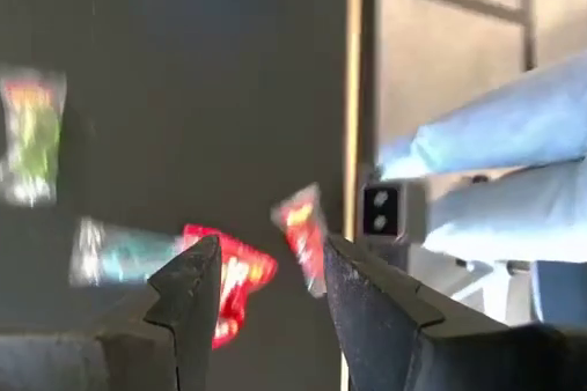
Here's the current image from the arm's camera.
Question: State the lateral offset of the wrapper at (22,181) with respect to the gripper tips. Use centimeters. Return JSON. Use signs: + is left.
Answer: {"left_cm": 14.5}

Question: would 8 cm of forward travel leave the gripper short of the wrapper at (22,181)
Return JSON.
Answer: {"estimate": true}

